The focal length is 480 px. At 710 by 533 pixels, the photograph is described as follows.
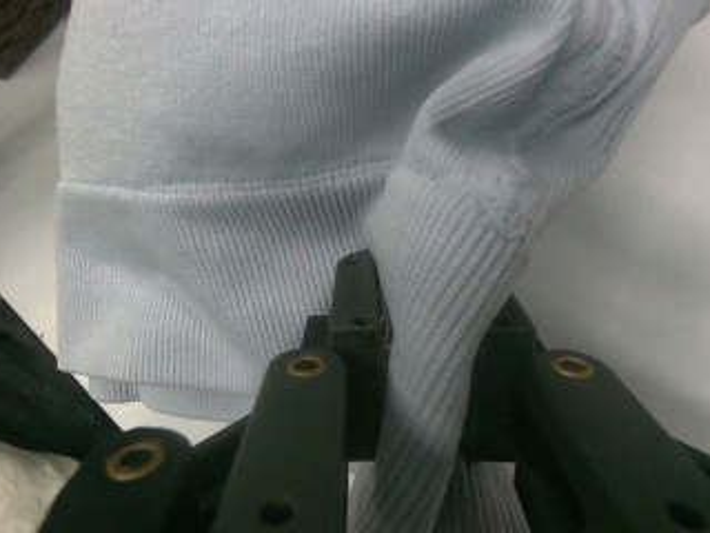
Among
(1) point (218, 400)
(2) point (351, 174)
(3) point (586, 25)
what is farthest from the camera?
(1) point (218, 400)

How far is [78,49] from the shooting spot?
117 millimetres

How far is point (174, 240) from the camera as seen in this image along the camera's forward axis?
0.118 meters

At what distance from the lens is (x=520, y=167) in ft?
0.254

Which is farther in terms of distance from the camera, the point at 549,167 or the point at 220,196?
the point at 220,196

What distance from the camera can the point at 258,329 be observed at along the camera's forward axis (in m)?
0.118

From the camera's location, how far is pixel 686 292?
137mm

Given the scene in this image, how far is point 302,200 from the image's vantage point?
105mm

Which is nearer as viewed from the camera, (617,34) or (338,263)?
(617,34)

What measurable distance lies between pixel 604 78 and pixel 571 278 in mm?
86

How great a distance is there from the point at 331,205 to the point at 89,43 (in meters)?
0.071

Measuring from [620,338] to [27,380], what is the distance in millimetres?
305

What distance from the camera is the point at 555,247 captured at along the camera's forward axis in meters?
0.154

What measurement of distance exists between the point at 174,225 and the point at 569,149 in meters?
0.087

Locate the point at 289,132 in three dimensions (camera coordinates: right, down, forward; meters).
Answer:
(-0.013, -0.026, 0.095)

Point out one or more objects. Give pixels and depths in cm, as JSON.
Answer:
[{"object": "hem", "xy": [216, 209], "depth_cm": 11.0}]

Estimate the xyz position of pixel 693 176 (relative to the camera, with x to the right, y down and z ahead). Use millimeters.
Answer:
(107, -28, 149)

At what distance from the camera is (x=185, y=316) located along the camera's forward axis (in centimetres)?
13.0
